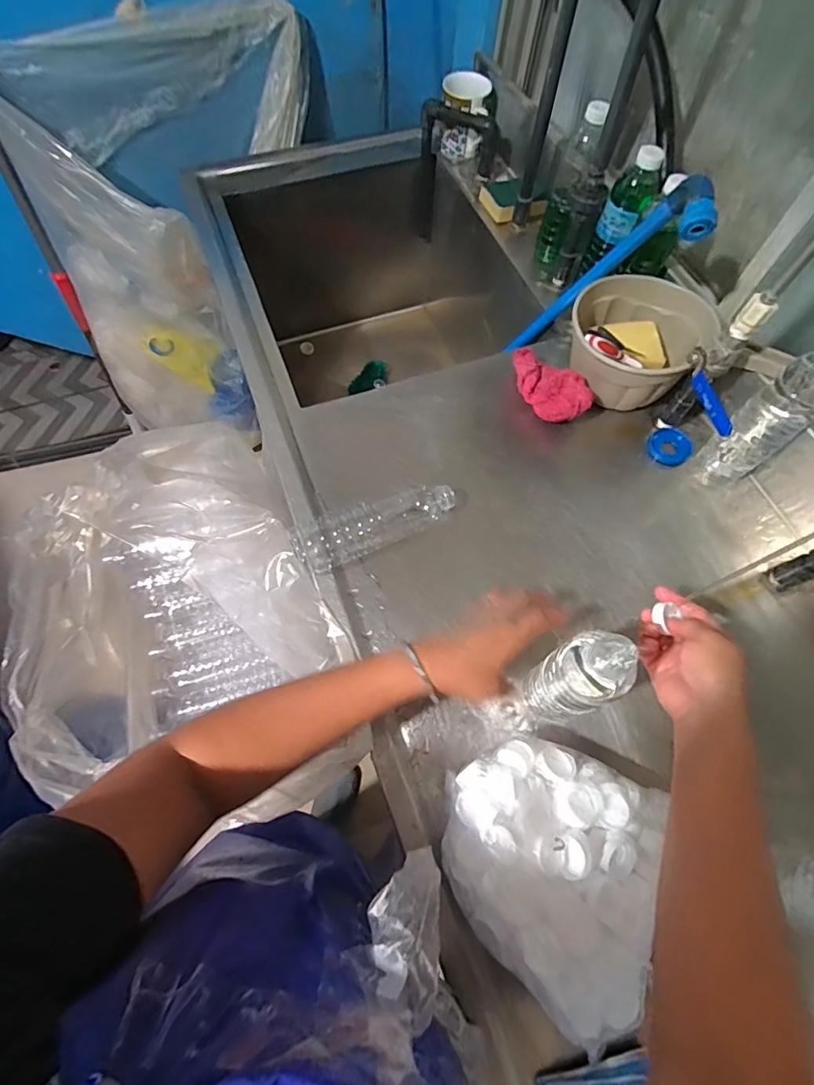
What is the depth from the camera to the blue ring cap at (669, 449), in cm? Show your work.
Edges: (645, 447), (693, 447)
Actual span across the line of sight ~ 6.6 cm
Span in the image = 693 - 645 = 48 px
Focal length ~ 480 px
Distance = focal length * actual span / span in the image = 480 * 6.6 / 48 = 66.0 cm
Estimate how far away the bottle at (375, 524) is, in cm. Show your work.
Edges: (301, 558), (454, 491)
Actual span across the line of sight ~ 20.4 cm
Span in the image = sqrt((454 - 301)**2 + (558 - 491)**2) = 167 px
Distance = focal length * actual span / span in the image = 480 * 20.4 / 167 = 58.6 cm
